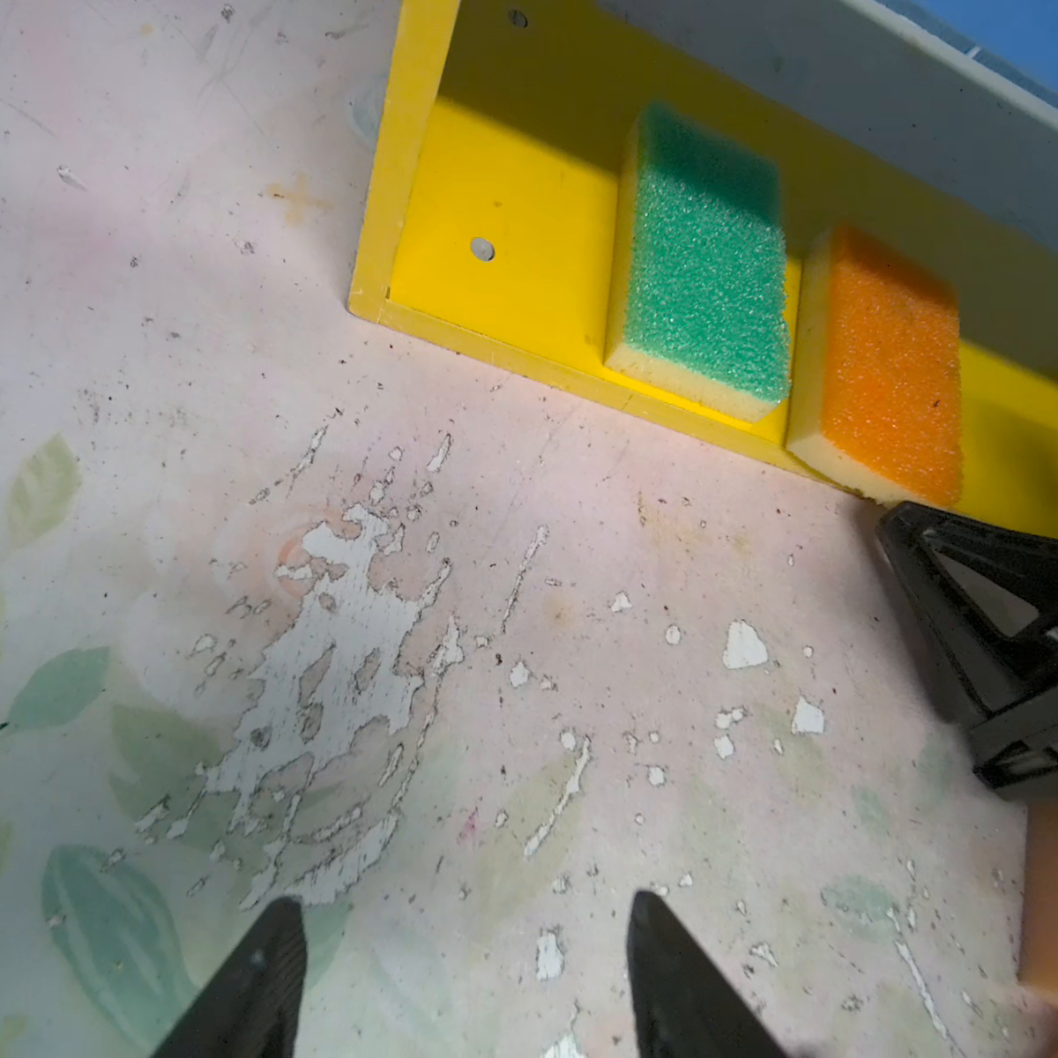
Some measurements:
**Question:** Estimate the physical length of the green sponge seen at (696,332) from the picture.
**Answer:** 4.5 in.

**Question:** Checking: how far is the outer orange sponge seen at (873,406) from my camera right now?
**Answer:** 9.4 in.

